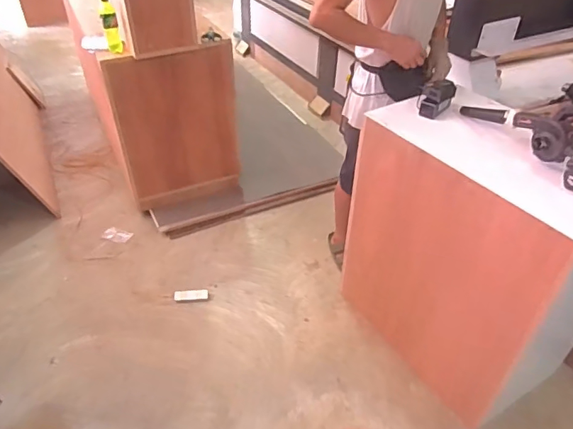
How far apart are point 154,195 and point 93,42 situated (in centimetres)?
80.0

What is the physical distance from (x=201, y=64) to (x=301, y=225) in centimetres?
92.3

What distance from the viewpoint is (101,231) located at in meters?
2.355

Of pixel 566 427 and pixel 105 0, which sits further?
pixel 105 0

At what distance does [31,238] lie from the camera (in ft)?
7.716

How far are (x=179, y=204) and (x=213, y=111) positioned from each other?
56.5 centimetres

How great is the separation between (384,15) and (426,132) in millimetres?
412

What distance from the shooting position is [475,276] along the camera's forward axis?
53.52 inches

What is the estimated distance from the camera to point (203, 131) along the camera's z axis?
2.310m

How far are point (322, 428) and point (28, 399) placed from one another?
3.540 ft

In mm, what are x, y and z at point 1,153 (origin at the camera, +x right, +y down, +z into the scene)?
(-1361, -286, 2150)

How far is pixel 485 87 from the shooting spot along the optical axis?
6.637 feet

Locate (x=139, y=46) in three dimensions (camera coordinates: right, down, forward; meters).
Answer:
(-0.615, -0.695, 1.930)

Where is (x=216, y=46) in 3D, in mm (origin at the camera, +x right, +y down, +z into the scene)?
(-318, -750, 2101)

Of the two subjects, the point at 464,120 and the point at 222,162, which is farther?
the point at 222,162

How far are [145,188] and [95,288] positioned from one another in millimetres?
615

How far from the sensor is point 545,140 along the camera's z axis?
1.253 metres

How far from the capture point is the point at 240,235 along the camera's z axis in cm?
238.3

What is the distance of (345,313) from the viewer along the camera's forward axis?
6.442ft

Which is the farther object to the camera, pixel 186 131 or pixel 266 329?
pixel 186 131

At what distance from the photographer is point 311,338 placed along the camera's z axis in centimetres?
186.0

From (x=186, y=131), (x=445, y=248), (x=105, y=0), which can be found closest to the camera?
(x=445, y=248)

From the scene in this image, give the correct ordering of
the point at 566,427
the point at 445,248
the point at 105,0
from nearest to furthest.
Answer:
the point at 445,248
the point at 566,427
the point at 105,0
